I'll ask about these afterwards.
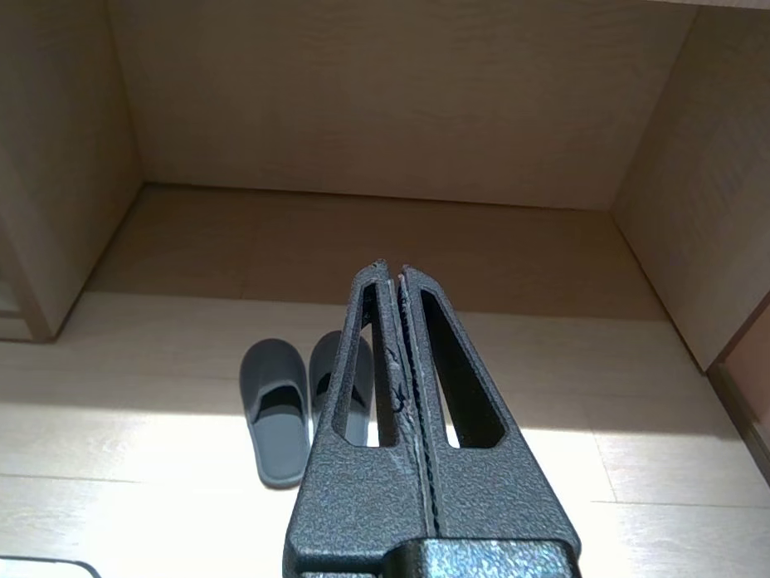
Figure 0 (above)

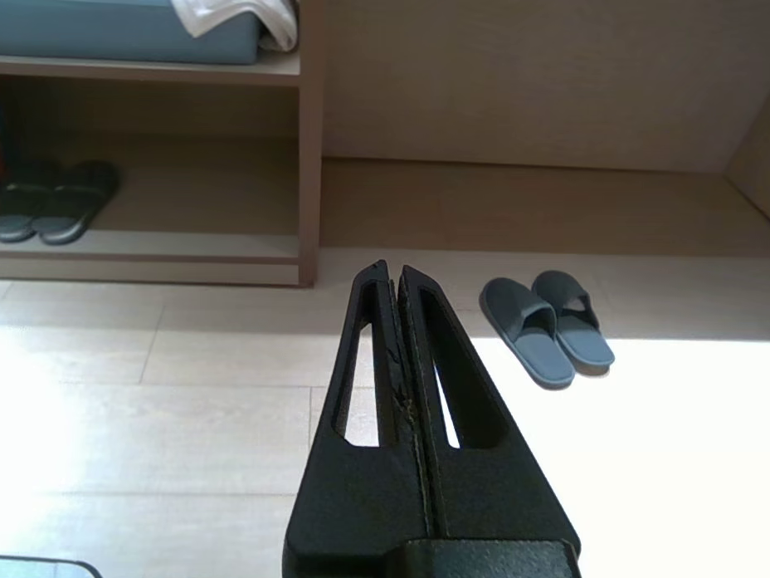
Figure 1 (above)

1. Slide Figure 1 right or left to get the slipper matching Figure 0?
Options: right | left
left
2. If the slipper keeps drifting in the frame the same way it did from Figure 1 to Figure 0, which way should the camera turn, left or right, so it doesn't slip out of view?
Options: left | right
left
